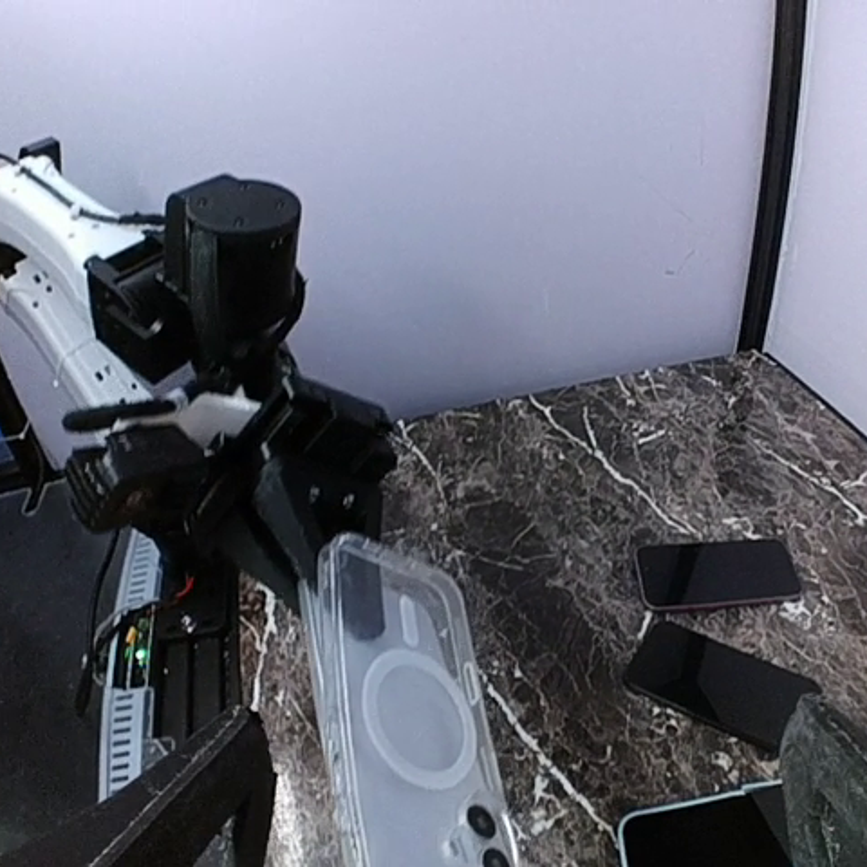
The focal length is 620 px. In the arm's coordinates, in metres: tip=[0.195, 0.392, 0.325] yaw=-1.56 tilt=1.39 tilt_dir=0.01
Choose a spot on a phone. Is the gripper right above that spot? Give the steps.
Phone: at (717, 685)
Going straight down, the gripper lands: below the image
Gap right in the image ≈ 0.145 m
Gap up in the image ≈ 0.188 m
Image right, in the arm's axes = (cos(yaw), sin(yaw)) = (cos(-1.56), sin(-1.56)) = (0.011, -1.000)
Image up, in the arm's axes = (-sin(yaw), cos(yaw)) = (1.000, 0.011)
Move = gap right × image right + gap up × image up = 0.145 × (0.011, -1.000) + 0.188 × (1.000, 0.011) = (0.190, -0.143) m
New position = tip + move = (0.195, 0.392) + (0.190, -0.143) = (0.385, 0.249) m
Distance to move = √(0.190² + (-0.143)²) = 0.238 m
Lined up (within 0.02 m)? 0.238 ≥ 0.02, so no
